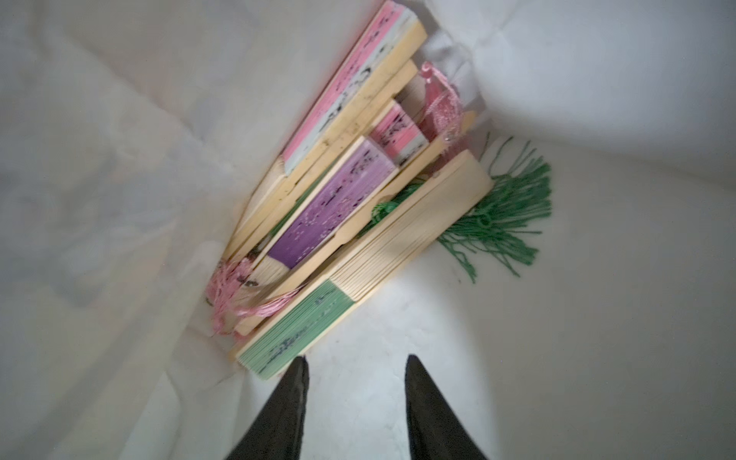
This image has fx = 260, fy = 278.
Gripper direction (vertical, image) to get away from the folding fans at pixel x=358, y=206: down.
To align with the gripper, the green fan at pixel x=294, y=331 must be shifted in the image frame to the right.
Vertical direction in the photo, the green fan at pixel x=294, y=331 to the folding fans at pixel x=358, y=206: up.
